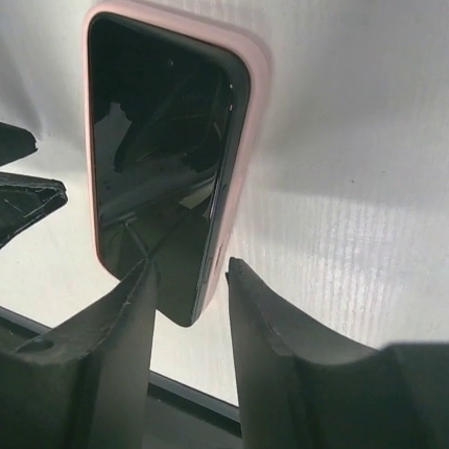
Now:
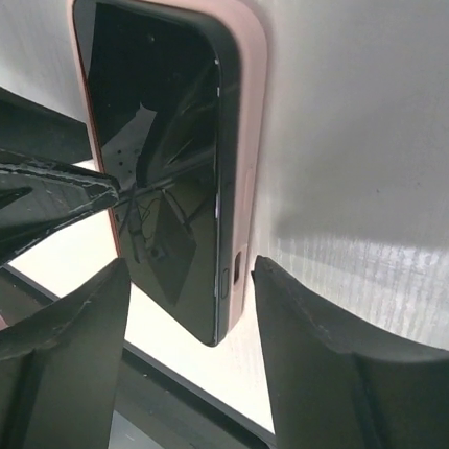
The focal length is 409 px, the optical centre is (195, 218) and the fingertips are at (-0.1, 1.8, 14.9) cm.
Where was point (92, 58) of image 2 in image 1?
[101, 75]
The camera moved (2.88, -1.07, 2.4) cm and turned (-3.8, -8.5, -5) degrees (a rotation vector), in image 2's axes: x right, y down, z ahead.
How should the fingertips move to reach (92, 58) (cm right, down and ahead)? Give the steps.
Match in image 1: (101, 75)
Lens distortion: small
Corrected for the turn = (101, 75) rotated by (3.8, 8.5, 5) degrees = (176, 42)
Parallax in x = 176 - 92 = 84 px
Pixels from centre = 176 - 195 = -19 px
Depth = (focal length · move right - pixels from centre · move ahead) / parallax = (409 · 2.88 - (-19) · 2.4) / 84 = (1177.92 - (-45.6)) / 84 = 1223.52 / 84 = 14.6 cm
Right of the camera = (x - centre x) · depth / focal length = (92 - 195) · 14.6 / 409 = -3.7 cm
Down from the camera = (y - centre y) · depth / focal length = (58 - 218) · 14.6 / 409 = -5.7 cm
Offset = (right, down, depth) - fingertips = (-3.7, -5.7, 14.6) - (-0.1, 1.8, 14.9) = (-3.6, -7.5, -0.3) cm
Between the fingers? no
